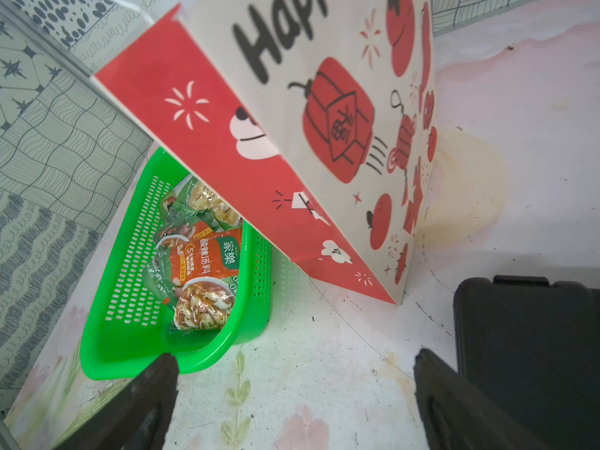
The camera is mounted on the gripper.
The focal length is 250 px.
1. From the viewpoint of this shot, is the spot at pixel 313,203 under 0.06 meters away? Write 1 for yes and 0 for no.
0
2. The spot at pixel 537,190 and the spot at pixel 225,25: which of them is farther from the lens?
The spot at pixel 537,190 is farther.
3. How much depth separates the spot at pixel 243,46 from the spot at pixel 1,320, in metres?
Something like 0.441 meters.
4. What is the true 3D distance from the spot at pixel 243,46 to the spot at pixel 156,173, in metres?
Around 0.467 meters, point to point.
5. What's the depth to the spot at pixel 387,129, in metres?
Estimated at 0.163 meters.
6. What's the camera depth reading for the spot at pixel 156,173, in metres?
Approximately 0.468 meters.
